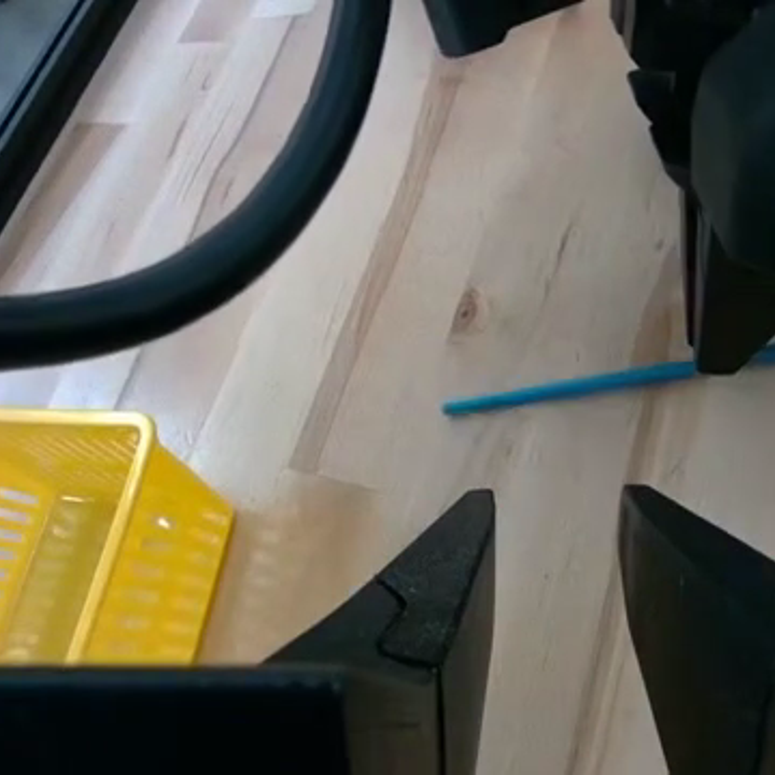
Operator: Where is the thin blue brush located at column 595, row 384 left-right relative to the gripper fingers, and how far? I need it in centimetres.
Robot: 2.1 cm right
Operator: How far does the thin blue brush located at column 595, row 384 lie from the point of view of this shot? I need it in centimetres.
Robot: approx. 21.7 cm
